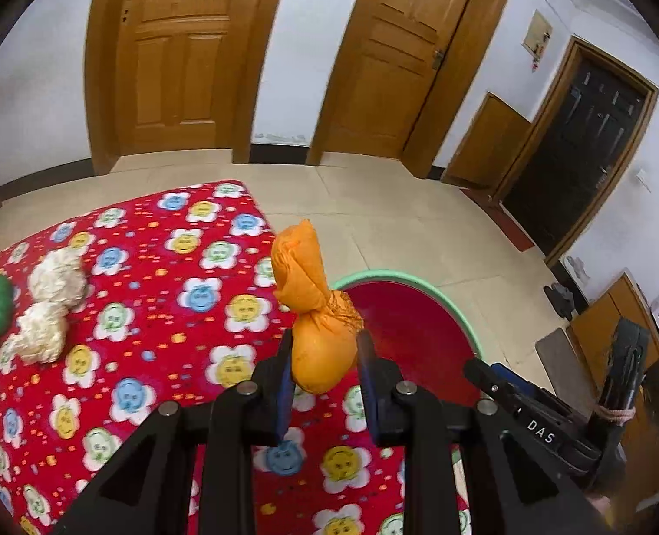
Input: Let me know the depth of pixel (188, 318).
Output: 19.6 cm.
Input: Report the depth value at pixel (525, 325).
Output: 114.3 cm.
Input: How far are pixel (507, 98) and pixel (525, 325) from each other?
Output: 170.5 cm.
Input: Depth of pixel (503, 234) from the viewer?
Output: 176.7 cm.
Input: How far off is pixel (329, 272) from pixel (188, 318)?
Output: 85.2 cm.
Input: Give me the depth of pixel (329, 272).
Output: 104.0 cm.
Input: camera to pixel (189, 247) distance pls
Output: 24.5 cm.
